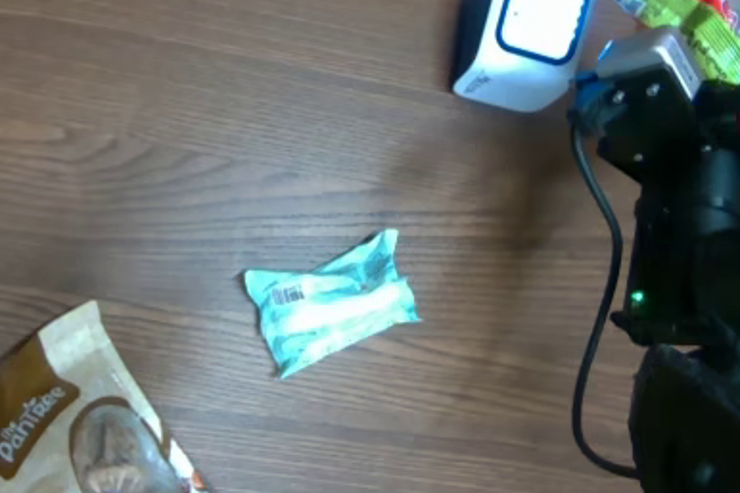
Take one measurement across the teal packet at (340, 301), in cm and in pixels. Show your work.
Physical span ≈ 12.3 cm
Edge pixels: (261, 325), (406, 282)
Span in pixels = √((406 − 261)² + (325 − 282)²) = 151 px
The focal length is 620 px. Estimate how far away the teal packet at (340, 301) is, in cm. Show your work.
Depth = focal length × physical span ÷ span in pixels = 620 × 12.3 ÷ 151 = 50.5 cm
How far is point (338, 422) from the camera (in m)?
0.486
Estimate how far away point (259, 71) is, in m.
0.530
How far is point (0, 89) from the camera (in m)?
0.482
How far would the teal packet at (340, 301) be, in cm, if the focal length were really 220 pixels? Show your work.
Depth = focal length × physical span ÷ span in pixels = 220 × 12.3 ÷ 151 = 17.9 cm
